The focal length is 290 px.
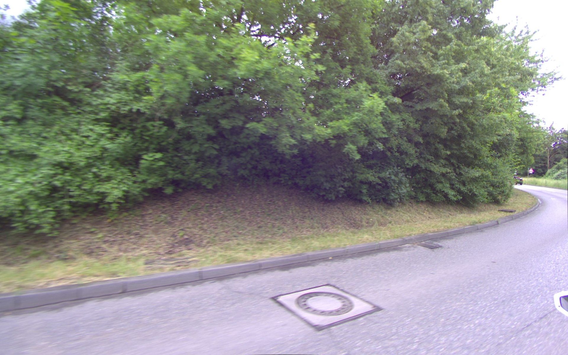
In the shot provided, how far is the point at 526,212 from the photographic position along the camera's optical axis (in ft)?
43.5

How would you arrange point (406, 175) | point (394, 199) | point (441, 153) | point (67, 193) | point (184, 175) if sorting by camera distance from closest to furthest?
1. point (67, 193)
2. point (184, 175)
3. point (394, 199)
4. point (406, 175)
5. point (441, 153)

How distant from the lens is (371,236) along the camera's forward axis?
272 inches

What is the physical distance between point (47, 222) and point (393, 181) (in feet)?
31.2

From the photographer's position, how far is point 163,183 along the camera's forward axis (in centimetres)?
665

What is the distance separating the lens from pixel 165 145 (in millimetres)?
6885

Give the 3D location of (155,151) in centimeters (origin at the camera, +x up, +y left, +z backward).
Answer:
(66, 318, -709)

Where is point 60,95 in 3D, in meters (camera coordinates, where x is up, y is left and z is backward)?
(1.80, 5.02, -6.48)

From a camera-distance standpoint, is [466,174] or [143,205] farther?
[466,174]

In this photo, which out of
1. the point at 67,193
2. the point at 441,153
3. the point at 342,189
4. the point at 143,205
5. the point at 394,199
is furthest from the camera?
the point at 441,153

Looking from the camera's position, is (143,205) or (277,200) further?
(277,200)

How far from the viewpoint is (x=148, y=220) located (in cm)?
604

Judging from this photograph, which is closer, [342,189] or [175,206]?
[175,206]

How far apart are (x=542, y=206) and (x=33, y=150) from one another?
2165cm

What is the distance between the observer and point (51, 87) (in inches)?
236

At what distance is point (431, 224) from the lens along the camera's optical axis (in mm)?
8819

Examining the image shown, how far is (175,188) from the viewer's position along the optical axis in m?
7.05

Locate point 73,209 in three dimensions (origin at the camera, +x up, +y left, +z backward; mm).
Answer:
(-546, 4078, -5584)

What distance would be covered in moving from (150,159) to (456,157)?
12.5m

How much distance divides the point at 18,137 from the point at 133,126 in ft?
6.46

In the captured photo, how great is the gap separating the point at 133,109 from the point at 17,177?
7.86 feet

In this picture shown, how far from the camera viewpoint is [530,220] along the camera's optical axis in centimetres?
1091

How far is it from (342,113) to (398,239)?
3225mm
